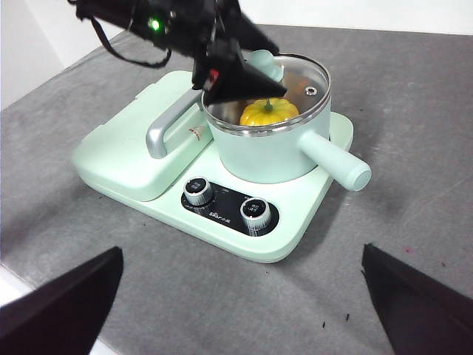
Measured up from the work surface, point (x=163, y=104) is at 8.9cm.
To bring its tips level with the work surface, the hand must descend 25.9cm.
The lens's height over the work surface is 36.7cm.
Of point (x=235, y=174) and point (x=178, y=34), point (x=235, y=174) is lower.
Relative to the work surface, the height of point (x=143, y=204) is 5.4cm.
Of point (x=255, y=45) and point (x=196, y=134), point (x=196, y=134) is lower.
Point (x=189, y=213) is 5.5cm above the work surface.
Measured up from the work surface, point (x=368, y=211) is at 0.0cm.
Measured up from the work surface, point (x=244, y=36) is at 20.8cm.
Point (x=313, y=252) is 0.0cm above the work surface.
